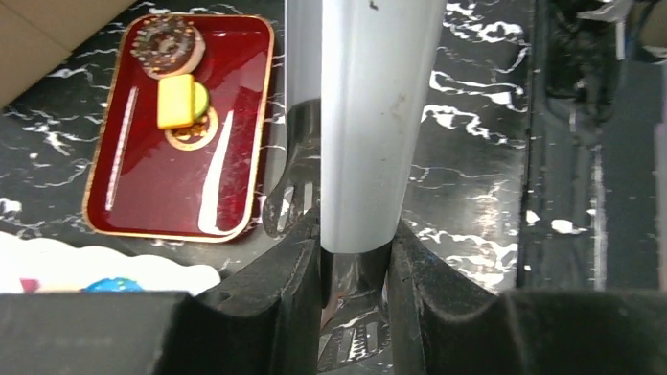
[request] What's the grasp width for the chocolate donut at (x=167, y=45)?
[reply] 7.3 centimeters
